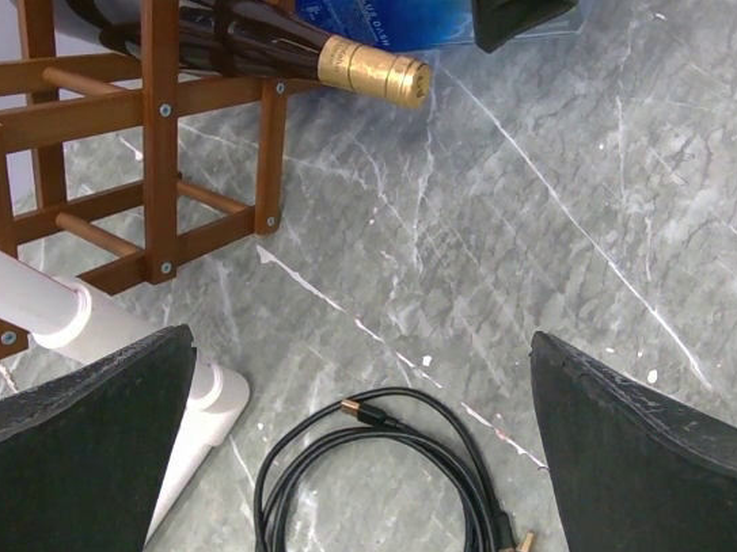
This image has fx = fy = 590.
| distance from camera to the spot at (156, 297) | 49.6 centimetres |
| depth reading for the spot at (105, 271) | 37.1 centimetres |
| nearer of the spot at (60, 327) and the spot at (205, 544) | The spot at (60, 327) |
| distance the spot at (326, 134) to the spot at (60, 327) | 29.8 centimetres |
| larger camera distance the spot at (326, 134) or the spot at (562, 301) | The spot at (326, 134) |
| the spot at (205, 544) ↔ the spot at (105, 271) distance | 19.4 centimetres |
